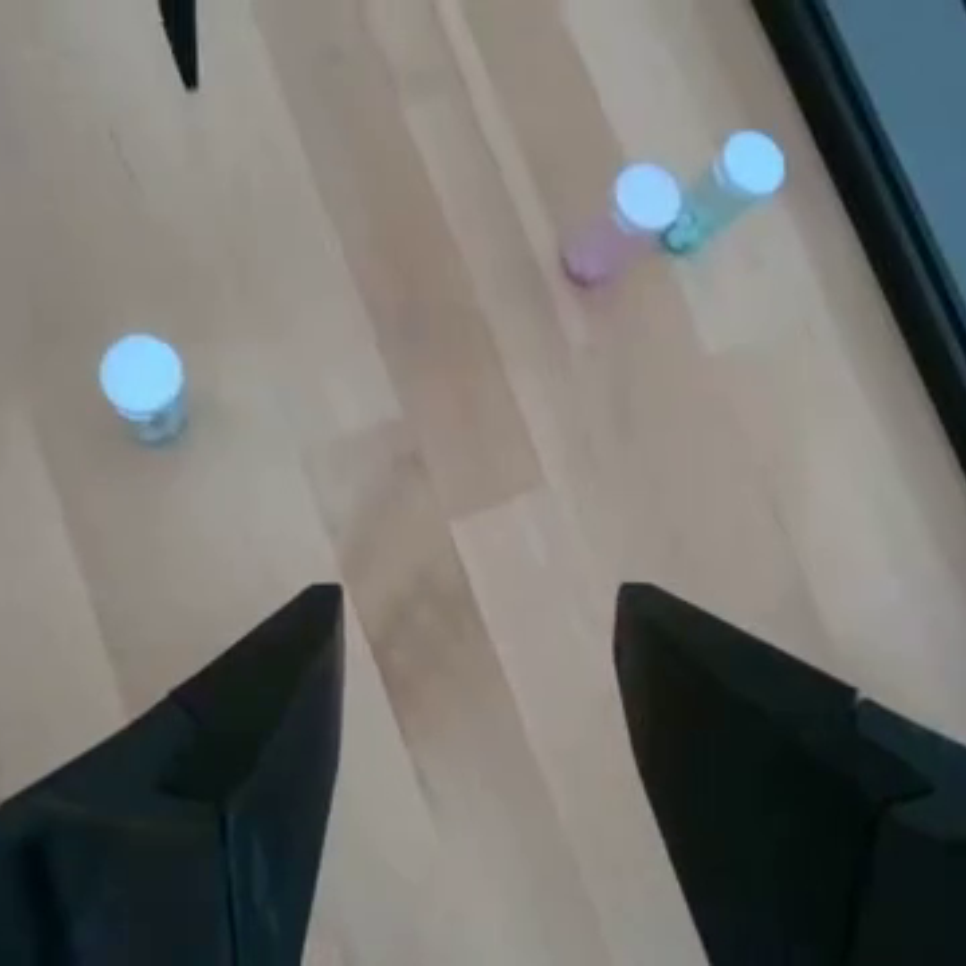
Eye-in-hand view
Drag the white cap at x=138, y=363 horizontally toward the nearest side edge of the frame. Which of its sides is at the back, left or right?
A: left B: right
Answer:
B: right
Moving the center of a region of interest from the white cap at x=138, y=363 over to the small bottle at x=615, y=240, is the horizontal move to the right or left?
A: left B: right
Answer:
B: right
